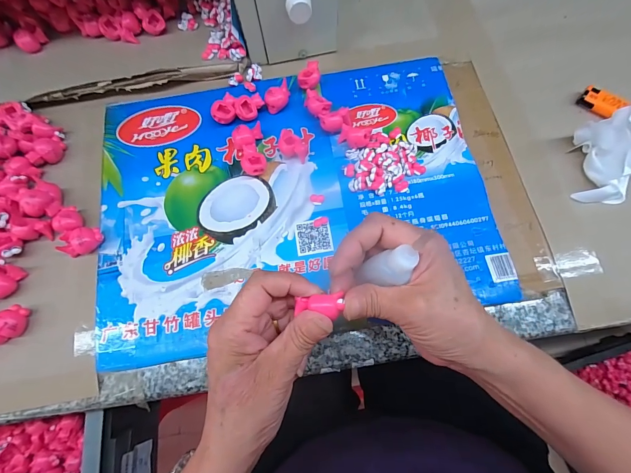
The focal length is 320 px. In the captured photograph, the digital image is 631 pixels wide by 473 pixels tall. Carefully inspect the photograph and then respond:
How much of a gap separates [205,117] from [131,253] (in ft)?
0.563

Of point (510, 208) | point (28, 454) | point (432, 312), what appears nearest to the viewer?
point (432, 312)

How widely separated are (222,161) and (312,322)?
22.6 cm

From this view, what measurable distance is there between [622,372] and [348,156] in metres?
0.994

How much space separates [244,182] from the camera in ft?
1.132

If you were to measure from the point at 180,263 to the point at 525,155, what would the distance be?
372mm

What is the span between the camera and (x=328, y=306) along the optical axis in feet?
0.710

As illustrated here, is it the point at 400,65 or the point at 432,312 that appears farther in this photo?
the point at 400,65

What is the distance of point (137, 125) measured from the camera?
1.231 feet

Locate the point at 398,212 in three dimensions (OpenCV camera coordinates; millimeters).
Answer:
(84, -24, 326)

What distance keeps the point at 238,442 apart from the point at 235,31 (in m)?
0.388

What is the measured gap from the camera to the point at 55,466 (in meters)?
0.410

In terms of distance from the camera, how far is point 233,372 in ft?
0.642

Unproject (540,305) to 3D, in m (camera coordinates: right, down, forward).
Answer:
(0.209, 0.064, 0.300)

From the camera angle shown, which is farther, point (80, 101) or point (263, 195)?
point (80, 101)

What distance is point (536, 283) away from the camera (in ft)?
0.976

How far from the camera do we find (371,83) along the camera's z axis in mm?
380

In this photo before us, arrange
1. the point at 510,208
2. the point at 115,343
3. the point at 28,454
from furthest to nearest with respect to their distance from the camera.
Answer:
the point at 28,454 → the point at 510,208 → the point at 115,343

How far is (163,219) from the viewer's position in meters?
0.335

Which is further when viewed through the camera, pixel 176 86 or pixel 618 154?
pixel 176 86

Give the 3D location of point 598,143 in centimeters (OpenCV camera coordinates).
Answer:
(27.7, -9.1, 31.7)

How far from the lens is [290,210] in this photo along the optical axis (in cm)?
33.3

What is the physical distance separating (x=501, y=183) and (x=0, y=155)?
1.697 ft
